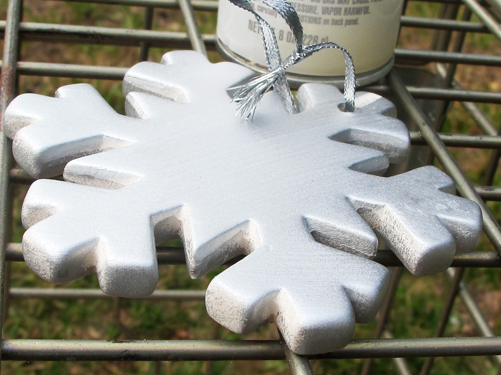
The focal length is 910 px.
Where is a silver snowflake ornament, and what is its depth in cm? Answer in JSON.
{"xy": [232, 198], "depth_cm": 23.8}
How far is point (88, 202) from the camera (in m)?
0.232
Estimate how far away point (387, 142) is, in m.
0.274
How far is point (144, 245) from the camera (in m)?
0.224
